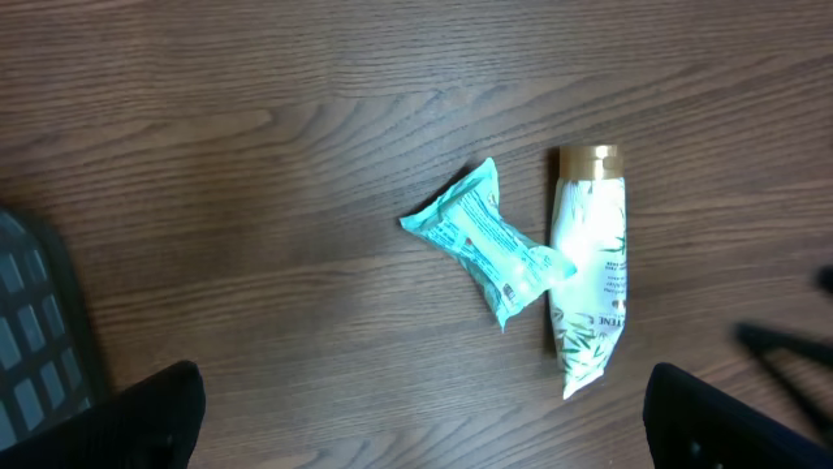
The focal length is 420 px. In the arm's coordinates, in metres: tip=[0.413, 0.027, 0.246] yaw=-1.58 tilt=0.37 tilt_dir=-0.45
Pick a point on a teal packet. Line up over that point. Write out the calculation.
Teal packet: at (516, 267)
Where the gripper would land: (365, 239)
Offset right in the image ≈ 0.114 m
Offset up in the image ≈ -0.019 m
Image right, in the arm's axes = (cos(yaw), sin(yaw)) = (cos(-1.58), sin(-1.58)) = (-0.009, -1.000)
Image up, in the arm's axes = (-sin(yaw), cos(yaw)) = (1.000, -0.009)
Move = offset right × image right + offset up × image up = 0.114 × (-0.009, -1.000) + (-0.019) × (1.000, -0.009) = (-0.020, -0.114) m
Target = tip + move = (0.413, 0.027) + (-0.020, -0.114) = (0.393, -0.087) m
Distance to move = √((-0.020)² + (-0.114)²) = 0.116 m
Lined up before the move (within 0.02 m)? 0.116 ≥ 0.02, so no
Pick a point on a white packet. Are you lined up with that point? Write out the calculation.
White packet: at (588, 297)
Where the gripper would land: (365, 239)
Offset right in the image ≈ 0.178 m
Offset up in the image ≈ -0.044 m
Image right, in the arm's axes = (cos(yaw), sin(yaw)) = (cos(-1.58), sin(-1.58)) = (-0.009, -1.000)
Image up, in the arm's axes = (-sin(yaw), cos(yaw)) = (1.000, -0.009)
Move = offset right × image right + offset up × image up = 0.178 × (-0.009, -1.000) + (-0.044) × (1.000, -0.009) = (-0.046, -0.178) m
Target = tip + move = (0.413, 0.027) + (-0.046, -0.178) = (0.367, -0.151) m
Distance to move = √((-0.046)² + (-0.178)²) = 0.184 m
Lined up (within 0.02 m)? 0.184 ≥ 0.02, so no
